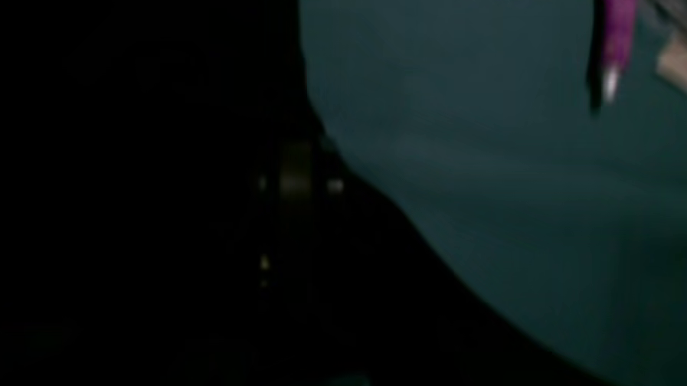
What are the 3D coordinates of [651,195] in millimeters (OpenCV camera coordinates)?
(173, 1, 251)

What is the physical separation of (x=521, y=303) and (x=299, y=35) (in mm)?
202

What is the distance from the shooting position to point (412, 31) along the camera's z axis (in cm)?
27.1

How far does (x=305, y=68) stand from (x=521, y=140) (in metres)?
0.136

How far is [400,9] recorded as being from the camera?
0.899 ft

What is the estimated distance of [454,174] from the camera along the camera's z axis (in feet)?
0.818

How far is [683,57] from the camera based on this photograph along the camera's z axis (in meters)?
0.270

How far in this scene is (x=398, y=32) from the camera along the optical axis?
27.0cm

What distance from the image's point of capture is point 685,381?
231 mm

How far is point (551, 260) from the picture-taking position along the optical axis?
24.1cm

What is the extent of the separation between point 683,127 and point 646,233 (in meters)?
0.070

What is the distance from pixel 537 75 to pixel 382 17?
0.102 m

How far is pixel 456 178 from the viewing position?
249 mm

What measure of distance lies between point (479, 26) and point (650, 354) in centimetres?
20.8

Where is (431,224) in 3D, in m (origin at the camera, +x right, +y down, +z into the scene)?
(0.049, 0.017, 0.243)

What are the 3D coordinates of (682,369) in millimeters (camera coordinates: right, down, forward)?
(174, 91, 232)

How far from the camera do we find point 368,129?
0.254 m

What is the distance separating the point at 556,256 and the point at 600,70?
0.115 m
